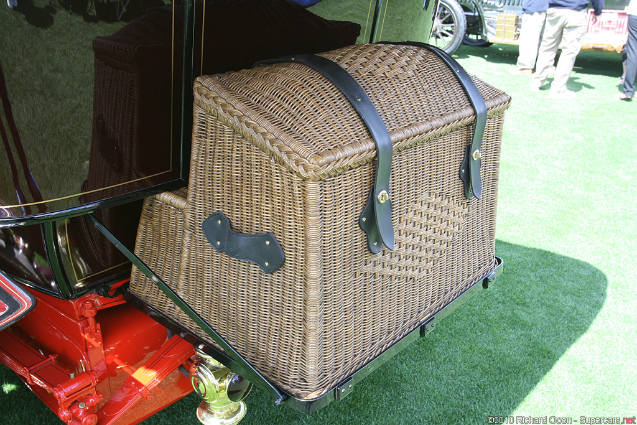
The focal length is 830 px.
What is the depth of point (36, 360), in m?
2.564
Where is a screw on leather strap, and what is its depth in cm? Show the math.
Location: (380, 138)
Opposite edges: (321, 56), (392, 247)
Apparent span = sqrt((392 - 321)^2 + (247 - 56)^2) = 204 px
Real span ≈ 53.7 cm
Distance = focal length * real span / apparent span = 830 * 53.7 / 204 = 218.5 cm
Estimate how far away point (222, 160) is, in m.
2.189
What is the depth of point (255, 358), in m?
2.271
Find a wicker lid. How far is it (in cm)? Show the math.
Location: (326, 112)
Opposite edges: (202, 107), (505, 95)
Apparent span = sqrt((505 - 202)^2 + (107 - 95)^2) = 303 px
Real span ≈ 80.2 cm
Distance = focal length * real span / apparent span = 830 * 80.2 / 303 = 219.7 cm
